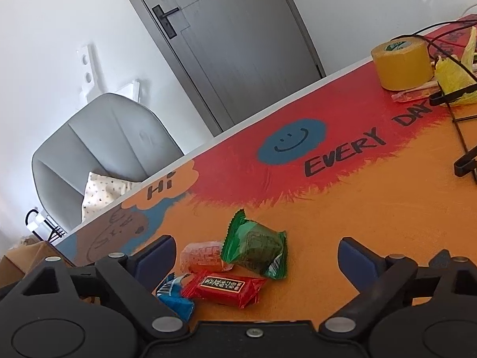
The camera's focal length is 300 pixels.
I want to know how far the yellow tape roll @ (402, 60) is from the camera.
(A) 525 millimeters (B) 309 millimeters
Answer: B
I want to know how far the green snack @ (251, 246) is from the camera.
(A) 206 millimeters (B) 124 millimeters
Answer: A
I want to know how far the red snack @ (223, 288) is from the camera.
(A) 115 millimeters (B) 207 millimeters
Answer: B
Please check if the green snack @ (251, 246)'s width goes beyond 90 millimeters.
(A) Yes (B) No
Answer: B
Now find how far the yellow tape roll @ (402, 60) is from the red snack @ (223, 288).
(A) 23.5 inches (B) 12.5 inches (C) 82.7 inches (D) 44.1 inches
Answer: B
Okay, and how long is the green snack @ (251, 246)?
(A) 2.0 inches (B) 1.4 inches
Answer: A
